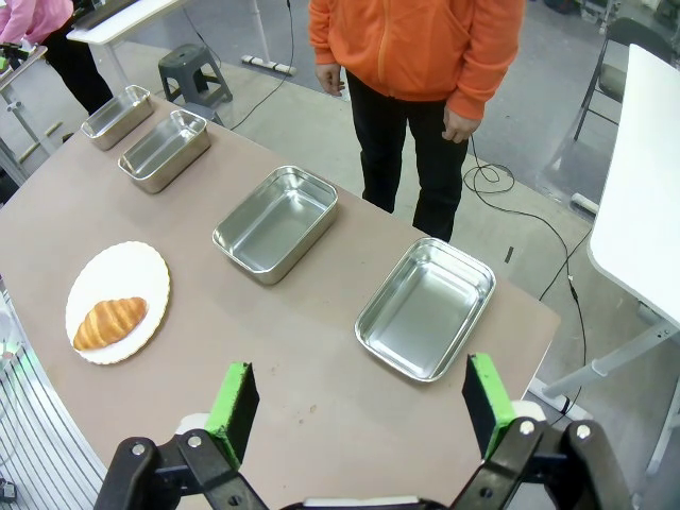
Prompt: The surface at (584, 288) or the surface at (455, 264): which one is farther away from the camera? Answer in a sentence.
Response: Comparing the surface at (455, 264) and the surface at (584, 288), the more distant object is the surface at (584, 288).

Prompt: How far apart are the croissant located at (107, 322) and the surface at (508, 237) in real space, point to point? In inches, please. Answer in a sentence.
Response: Measured in 3D, the distance from the croissant located at (107, 322) to the surface at (508, 237) is 60.6 in.

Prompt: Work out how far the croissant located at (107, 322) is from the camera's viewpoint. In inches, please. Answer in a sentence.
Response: Relative to the camera, the croissant located at (107, 322) sits at a depth of 19.9 in.

